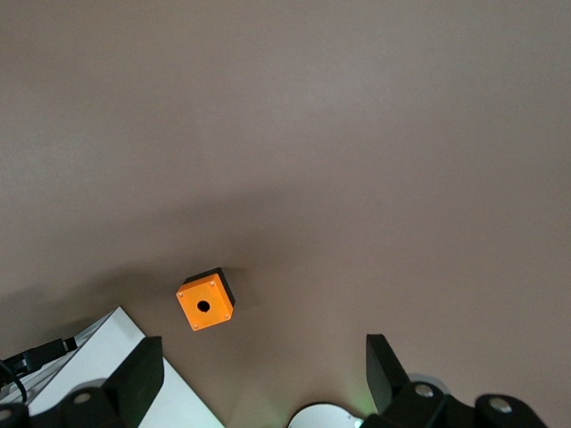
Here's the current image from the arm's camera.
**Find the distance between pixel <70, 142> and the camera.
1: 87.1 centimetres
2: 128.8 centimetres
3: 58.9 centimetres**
3

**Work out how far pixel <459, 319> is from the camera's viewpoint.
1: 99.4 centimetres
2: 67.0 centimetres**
2

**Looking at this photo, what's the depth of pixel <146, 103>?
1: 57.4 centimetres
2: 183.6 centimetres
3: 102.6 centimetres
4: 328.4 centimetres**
1

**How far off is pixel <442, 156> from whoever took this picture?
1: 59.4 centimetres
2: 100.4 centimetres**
1

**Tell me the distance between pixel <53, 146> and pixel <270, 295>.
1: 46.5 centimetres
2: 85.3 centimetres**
1

